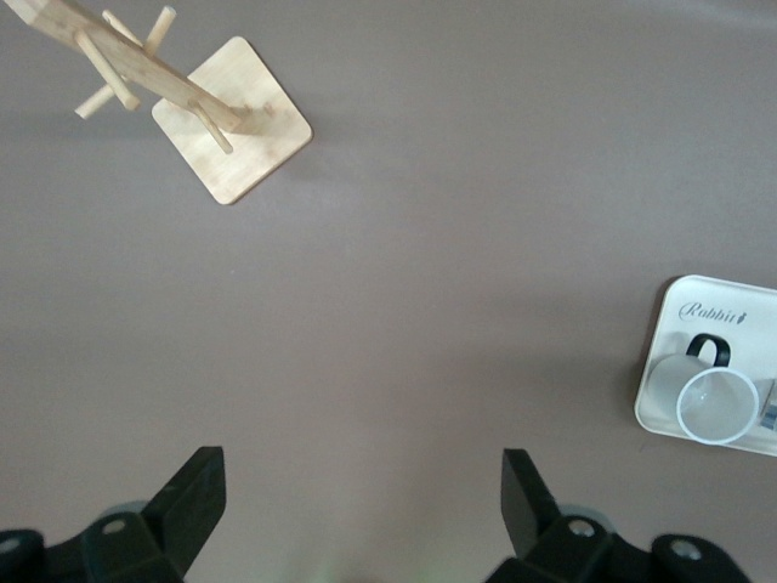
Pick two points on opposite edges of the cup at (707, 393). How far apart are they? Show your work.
Actual span ≈ 9.2 cm
Opposite edges: (672, 417), (740, 372)
Span in the image = √((740 - 672)² + (417 - 372)²) = 82 px
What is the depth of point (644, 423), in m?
0.643
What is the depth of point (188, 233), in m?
0.652
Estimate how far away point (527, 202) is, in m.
0.623
